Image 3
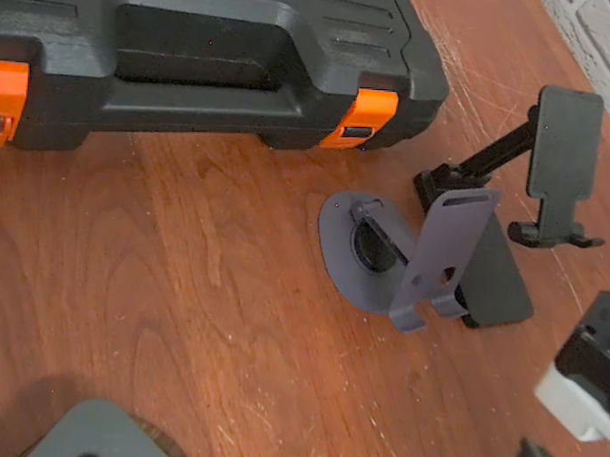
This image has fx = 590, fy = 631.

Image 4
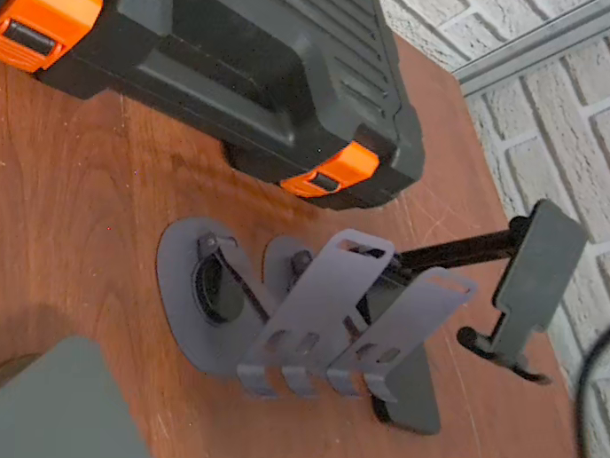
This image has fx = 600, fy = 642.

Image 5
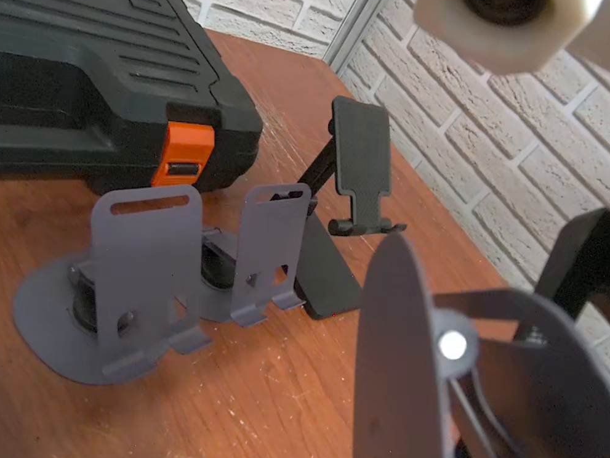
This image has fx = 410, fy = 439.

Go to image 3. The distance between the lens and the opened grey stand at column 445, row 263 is 36.3 centimetres.
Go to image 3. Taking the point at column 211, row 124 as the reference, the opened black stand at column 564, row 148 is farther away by 5.2 centimetres.
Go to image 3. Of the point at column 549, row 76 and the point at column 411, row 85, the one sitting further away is the point at column 549, row 76.
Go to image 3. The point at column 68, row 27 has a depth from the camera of 25.7 centimetres.
